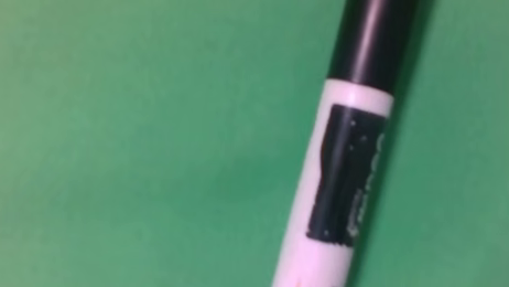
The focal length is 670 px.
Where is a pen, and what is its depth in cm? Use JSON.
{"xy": [335, 216], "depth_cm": 13.9}
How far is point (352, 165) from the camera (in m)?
0.138
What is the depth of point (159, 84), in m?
0.148
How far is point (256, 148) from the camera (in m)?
0.150
